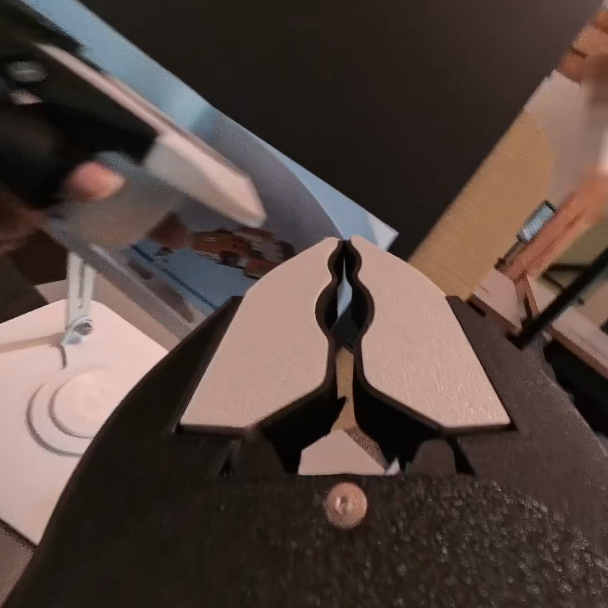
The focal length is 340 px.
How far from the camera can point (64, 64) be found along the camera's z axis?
108mm

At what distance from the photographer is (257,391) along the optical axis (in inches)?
2.92

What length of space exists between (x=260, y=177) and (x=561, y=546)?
18.9cm

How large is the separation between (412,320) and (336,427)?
12.6cm

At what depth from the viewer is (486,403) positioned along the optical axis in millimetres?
67

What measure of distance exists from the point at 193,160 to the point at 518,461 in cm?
13.6

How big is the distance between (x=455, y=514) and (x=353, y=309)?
62 millimetres

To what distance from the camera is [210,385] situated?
3.01 inches

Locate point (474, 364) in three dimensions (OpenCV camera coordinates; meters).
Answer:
(0.038, 0.013, 0.074)

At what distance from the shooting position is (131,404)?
0.246 feet

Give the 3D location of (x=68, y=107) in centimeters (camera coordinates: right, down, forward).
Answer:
(-7.3, -6.3, 11.1)

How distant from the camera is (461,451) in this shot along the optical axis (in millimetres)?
61

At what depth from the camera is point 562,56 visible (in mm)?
173

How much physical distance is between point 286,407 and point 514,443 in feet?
0.137

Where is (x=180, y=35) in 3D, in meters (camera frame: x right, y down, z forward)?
(-0.077, -0.170, 0.209)

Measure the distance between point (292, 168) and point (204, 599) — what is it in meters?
0.183

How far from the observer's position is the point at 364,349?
0.079m

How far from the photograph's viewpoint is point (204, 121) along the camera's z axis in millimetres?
197
